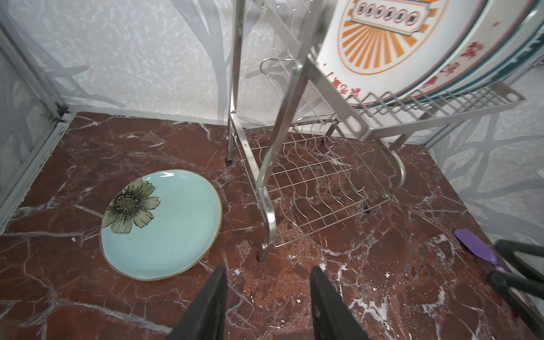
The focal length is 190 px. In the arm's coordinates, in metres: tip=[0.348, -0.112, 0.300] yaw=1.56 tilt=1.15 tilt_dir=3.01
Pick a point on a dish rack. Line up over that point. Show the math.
Dish rack: at (316, 186)
Spot straight below the gripper: (224, 315)
Gap right in the picture ~ 0.204 m
Gap up in the picture ~ 0.265 m
Picture right, in the arm's axes = (cos(yaw), sin(yaw)) = (cos(1.56), sin(1.56)) = (0.011, 1.000)
Picture up, in the arm's axes = (-sin(yaw), cos(yaw)) = (-1.000, 0.011)
Move = gap right * picture right + gap up * picture up = 0.204 * (0.011, 1.000) + 0.265 * (-1.000, 0.011) = (-0.263, 0.207) m
Target = tip + move = (0.348, -0.112) + (-0.263, 0.207) = (0.085, 0.095) m
Length of the move = sqrt((-0.263)**2 + 0.207**2) = 0.335 m
Already lined up (within 0.02 m)? 0.335 >= 0.02, so no
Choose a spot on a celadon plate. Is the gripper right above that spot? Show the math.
Celadon plate: at (161, 221)
Spot straight below the gripper: (224, 315)
Gap right in the picture ~ -0.138 m
Gap up in the picture ~ 0.137 m
Picture right, in the arm's axes = (cos(yaw), sin(yaw)) = (cos(1.56), sin(1.56)) = (0.011, 1.000)
Picture up, in the arm's axes = (-sin(yaw), cos(yaw)) = (-1.000, 0.011)
Move = gap right * picture right + gap up * picture up = -0.138 * (0.011, 1.000) + 0.137 * (-1.000, 0.011) = (-0.139, -0.136) m
Target = tip + move = (0.348, -0.112) + (-0.139, -0.136) = (0.209, -0.248) m
Length of the move = sqrt((-0.139)**2 + (-0.136)**2) = 0.194 m
Lined up (within 0.02 m)? 0.194 >= 0.02, so no
